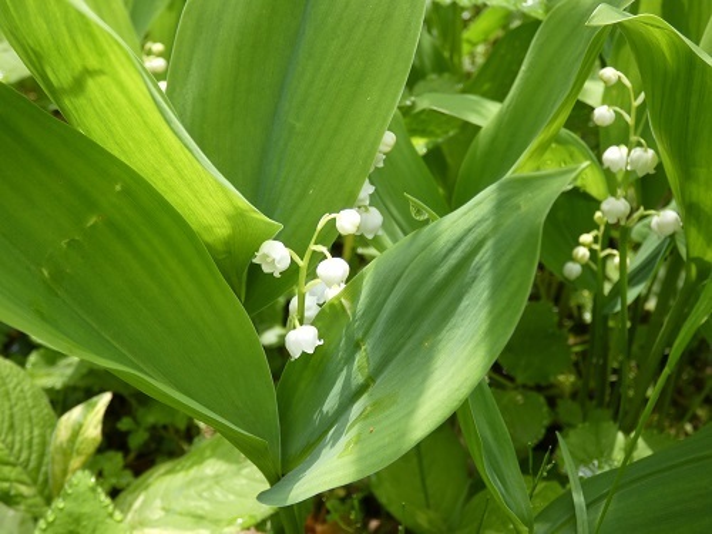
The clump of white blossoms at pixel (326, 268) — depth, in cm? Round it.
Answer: 35
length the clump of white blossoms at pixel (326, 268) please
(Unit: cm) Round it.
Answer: 6
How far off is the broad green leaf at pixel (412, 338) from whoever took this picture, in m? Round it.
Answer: 0.33
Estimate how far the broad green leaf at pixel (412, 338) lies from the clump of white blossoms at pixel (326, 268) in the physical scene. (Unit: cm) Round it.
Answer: 3
